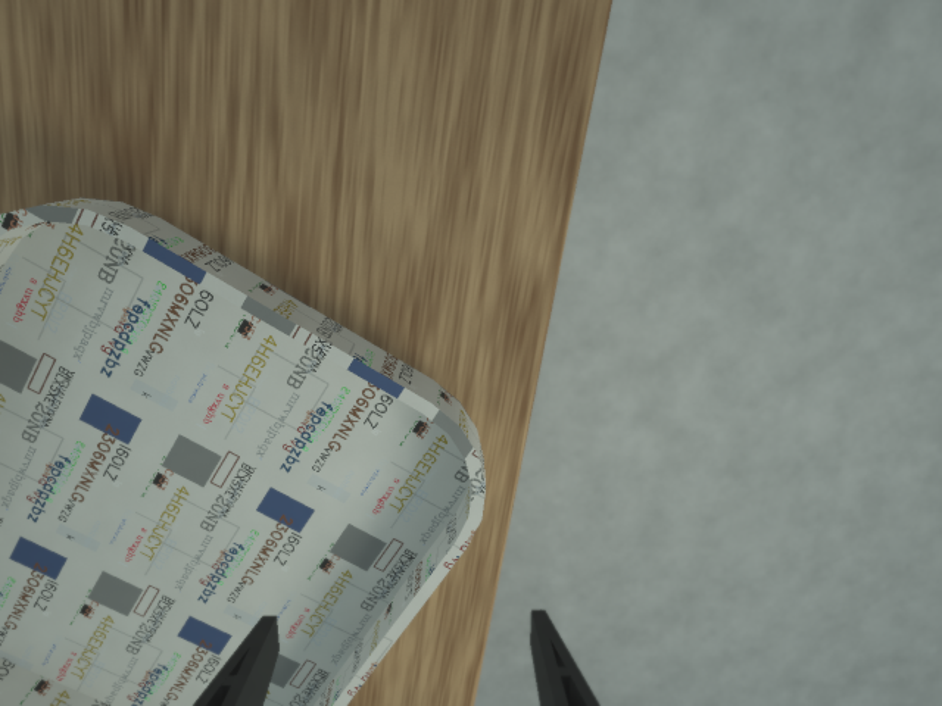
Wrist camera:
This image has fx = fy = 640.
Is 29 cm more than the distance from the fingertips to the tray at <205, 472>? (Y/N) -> Y
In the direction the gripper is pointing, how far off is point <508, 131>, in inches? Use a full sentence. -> Along the gripper's pointing direction, point <508, 131> lies ahead of the fingertips by 4.8 in.
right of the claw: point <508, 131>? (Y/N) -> Y
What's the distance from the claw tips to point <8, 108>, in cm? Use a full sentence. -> The gap between the jaw tips and point <8, 108> is about 24.0 cm.
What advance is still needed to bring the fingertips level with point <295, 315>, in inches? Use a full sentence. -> The gripper's remaining advance to be level with point <295, 315> is 4.4 in.
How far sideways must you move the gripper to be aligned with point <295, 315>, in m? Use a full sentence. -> To be in line with point <295, 315>, the fingertips should slide 0.048 m to the left.
